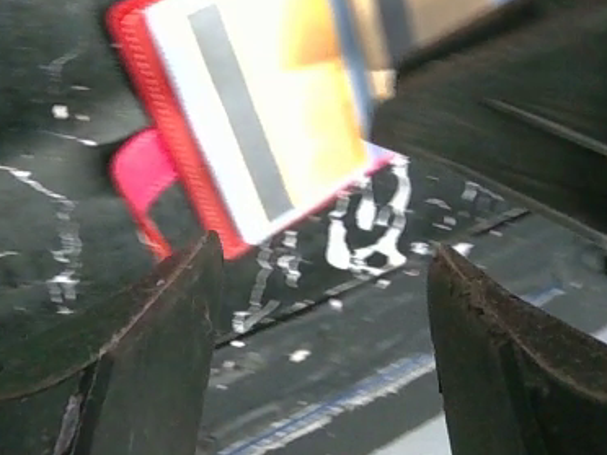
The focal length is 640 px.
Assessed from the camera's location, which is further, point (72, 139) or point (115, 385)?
point (72, 139)

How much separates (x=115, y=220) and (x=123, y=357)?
14.3 centimetres

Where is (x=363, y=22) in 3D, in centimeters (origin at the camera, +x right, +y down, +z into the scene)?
(2.1, -7.1, 21.7)

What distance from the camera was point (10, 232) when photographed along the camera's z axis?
0.204 m

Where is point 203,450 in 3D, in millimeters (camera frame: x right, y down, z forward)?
(-45, 100, 300)

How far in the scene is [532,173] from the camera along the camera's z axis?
17.1 centimetres

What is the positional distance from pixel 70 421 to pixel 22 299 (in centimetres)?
16.5

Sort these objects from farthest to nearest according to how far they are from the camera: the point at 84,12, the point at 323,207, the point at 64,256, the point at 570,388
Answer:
the point at 323,207 → the point at 64,256 → the point at 84,12 → the point at 570,388

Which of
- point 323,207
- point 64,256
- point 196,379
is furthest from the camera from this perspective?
point 323,207

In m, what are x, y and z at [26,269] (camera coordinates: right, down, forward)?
(-0.090, 0.013, 0.213)

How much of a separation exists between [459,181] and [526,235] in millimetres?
73

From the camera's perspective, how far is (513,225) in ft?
1.100

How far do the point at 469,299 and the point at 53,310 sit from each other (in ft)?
0.545

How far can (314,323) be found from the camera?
0.975 ft

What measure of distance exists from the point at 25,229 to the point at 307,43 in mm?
109

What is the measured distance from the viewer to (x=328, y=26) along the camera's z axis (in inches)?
8.35

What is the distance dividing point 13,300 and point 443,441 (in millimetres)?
285

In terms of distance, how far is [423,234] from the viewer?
0.302m

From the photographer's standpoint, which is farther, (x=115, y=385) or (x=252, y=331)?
(x=252, y=331)

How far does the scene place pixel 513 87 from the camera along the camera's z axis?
160 mm

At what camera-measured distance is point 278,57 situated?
0.688 ft

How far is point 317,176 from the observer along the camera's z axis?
24.2cm

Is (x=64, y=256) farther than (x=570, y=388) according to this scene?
Yes
